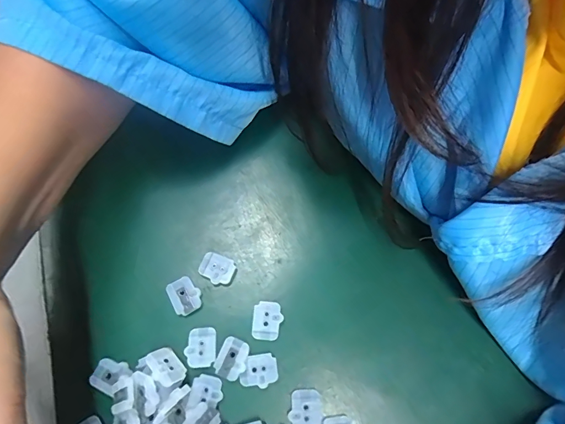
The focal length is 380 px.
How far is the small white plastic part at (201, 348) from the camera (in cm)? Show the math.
Endpoints: (199, 327), (199, 368)
Physical size: about 2.3 cm
Size in pixels = 368 - 327 = 41 px
Distance from the camera = focal length * physical size / size in pixels = 380 * 2.3 / 41 = 21.3 cm
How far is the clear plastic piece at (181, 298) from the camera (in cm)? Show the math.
Endpoints: (176, 280), (193, 311)
Physical size: about 2.2 cm
Size in pixels = sqrt((193 - 176)^2 + (311 - 280)^2) = 35 px
Distance from the camera = focal length * physical size / size in pixels = 380 * 2.2 / 35 = 23.9 cm
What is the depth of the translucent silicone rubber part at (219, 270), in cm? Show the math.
Endpoints: (201, 262), (233, 277)
Physical size: about 2.2 cm
Size in pixels = sqrt((233 - 201)^2 + (277 - 262)^2) = 35 px
Distance from the camera = focal length * physical size / size in pixels = 380 * 2.2 / 35 = 23.9 cm
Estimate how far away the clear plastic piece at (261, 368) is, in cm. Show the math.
Endpoints: (239, 375), (278, 375)
Physical size: about 2.2 cm
Size in pixels = 278 - 239 = 39 px
Distance from the camera = focal length * physical size / size in pixels = 380 * 2.2 / 39 = 21.4 cm
